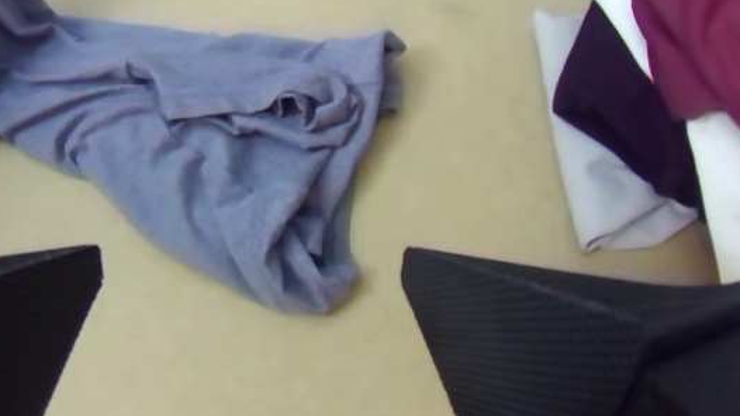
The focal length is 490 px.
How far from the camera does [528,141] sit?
1.150 ft

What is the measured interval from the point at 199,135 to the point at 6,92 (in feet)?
0.774

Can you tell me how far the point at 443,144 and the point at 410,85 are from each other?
0.060 meters

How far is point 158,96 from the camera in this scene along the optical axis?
347 millimetres

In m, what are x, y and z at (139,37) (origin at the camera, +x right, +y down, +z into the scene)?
(-0.217, -0.163, 0.404)

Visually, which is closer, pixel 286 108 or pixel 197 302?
pixel 197 302

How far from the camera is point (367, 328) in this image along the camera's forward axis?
0.299 m

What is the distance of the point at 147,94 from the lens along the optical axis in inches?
13.74

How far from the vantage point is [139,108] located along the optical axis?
1.129 feet

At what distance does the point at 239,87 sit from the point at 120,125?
105 mm

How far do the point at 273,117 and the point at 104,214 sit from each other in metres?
0.154

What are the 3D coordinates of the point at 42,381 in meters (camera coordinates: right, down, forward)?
(-0.057, 0.035, 0.070)

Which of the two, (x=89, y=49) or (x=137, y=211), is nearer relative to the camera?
(x=137, y=211)

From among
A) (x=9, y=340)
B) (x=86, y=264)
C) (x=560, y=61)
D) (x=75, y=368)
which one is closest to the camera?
(x=9, y=340)

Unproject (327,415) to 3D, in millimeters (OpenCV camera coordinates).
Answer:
(-20, 127, 276)

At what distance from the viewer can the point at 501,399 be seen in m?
0.077

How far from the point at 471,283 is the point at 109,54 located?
1.314 ft

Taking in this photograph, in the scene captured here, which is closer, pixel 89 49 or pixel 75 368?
pixel 75 368

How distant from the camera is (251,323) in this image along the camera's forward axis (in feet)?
0.989

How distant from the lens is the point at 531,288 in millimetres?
71

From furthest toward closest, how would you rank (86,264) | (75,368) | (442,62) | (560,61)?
(442,62), (560,61), (75,368), (86,264)

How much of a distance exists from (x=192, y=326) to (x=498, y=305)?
0.267m

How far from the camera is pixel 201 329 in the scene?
299mm
